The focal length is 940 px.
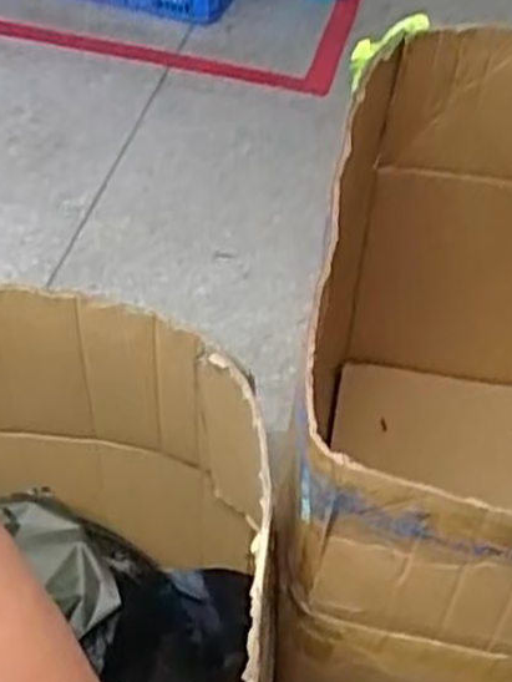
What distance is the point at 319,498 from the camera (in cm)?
70.0

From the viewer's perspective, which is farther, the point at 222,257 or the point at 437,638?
the point at 222,257

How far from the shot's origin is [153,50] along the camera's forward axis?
2.10 meters

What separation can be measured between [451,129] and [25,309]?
0.62 meters

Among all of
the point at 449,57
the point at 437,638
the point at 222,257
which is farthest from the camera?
the point at 222,257

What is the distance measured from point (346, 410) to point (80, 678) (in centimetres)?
117.4

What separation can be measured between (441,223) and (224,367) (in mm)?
610

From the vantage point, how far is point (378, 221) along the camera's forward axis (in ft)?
4.39

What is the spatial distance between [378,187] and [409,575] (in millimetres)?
688

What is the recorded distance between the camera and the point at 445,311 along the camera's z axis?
142.5 cm

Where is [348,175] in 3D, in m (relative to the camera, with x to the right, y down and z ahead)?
(0.121, -0.210, 1.277)

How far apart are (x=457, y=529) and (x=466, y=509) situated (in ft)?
0.08

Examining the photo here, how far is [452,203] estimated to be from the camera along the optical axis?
130.8 cm

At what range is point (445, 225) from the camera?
1337mm

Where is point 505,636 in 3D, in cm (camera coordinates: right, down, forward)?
(21.1, 24.8, 75.8)

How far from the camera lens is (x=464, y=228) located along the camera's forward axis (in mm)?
1332

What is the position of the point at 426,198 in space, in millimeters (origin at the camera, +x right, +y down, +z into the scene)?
(231, -186, 1313)

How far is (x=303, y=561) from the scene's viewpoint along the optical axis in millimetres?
773

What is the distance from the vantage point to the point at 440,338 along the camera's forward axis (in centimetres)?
145.4

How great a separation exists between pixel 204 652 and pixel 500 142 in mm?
738

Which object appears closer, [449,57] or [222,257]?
[449,57]

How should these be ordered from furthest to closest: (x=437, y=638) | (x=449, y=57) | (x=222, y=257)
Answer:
(x=222, y=257) → (x=449, y=57) → (x=437, y=638)
